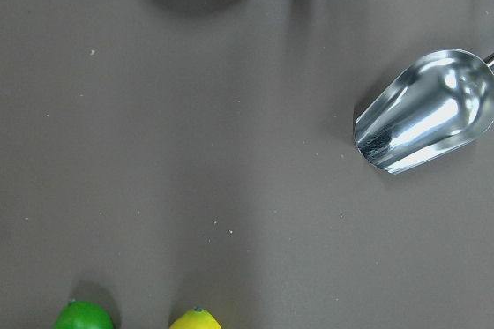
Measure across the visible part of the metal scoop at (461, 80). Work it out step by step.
True span ≈ 9.0 cm
Opposite edges: (447, 49), (484, 131)
Span in the image = √((484 − 447)² + (131 − 49)²) = 90 px
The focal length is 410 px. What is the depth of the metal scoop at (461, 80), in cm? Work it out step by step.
Distance from the camera = focal length × true span ÷ span in the image = 410 × 9.0 ÷ 90 = 41.0 cm
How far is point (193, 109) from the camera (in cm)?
44.5
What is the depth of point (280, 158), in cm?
44.1
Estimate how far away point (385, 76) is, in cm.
44.7
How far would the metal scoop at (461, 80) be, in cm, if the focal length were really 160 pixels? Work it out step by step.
Distance from the camera = focal length × true span ÷ span in the image = 160 × 9.0 ÷ 90 = 16.0 cm
